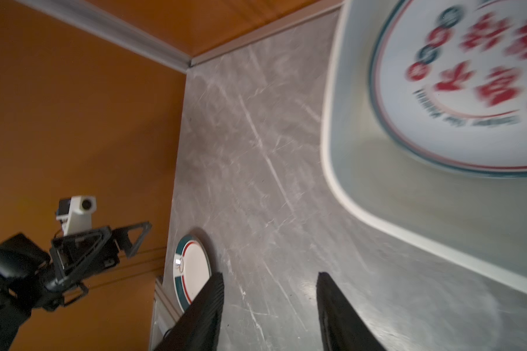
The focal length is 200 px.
Input: To sit in the horizontal centre of the image, should the plate at 464,62 move right or left?
Options: left | right
Output: left
Input: To line up with the white plastic bin at 485,222, should the gripper sidestep left or right?
Options: left | right
Output: right
Input: Which way, up or down in the image, would the white plastic bin at 485,222 have to slide to end up at the plate at 464,62?
Options: down | up
Output: up
